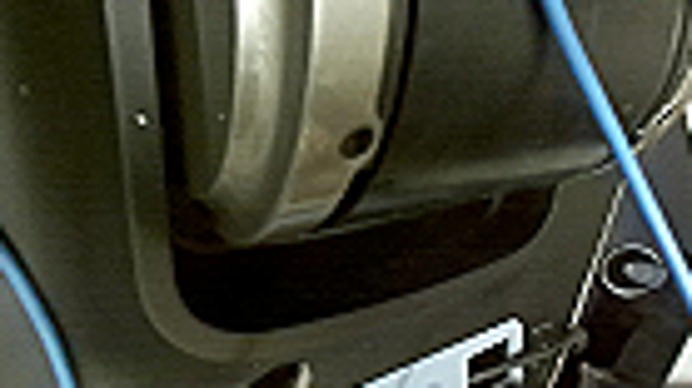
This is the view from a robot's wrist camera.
which of the spot at (584,17) and the spot at (360,236) does the camera see from farther away
A: the spot at (360,236)
B: the spot at (584,17)
Answer: A
Would you say the spot at (400,97) lies more than 8 inches from where the camera is?
A: Yes
B: No
Answer: B
Of the spot at (121,47) and the spot at (555,146), which sits deeper in the scene?
A: the spot at (555,146)
B: the spot at (121,47)
Answer: A
In this picture, how far from the camera is the spot at (355,206)?
A: 27.9 inches
B: 8.0 inches
C: 14.9 inches
D: 4.3 inches
Answer: D
